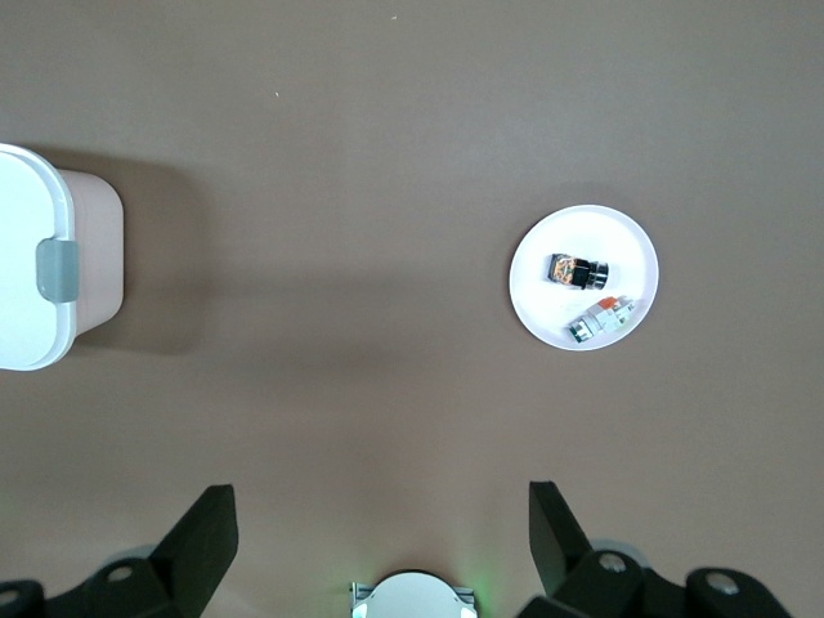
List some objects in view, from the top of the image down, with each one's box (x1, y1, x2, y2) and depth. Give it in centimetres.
1. white plastic container: [0, 144, 124, 371], 50.6 cm
2. white round plate: [510, 205, 659, 350], 62.0 cm
3. small black-capped bottle: [548, 254, 609, 290], 60.8 cm

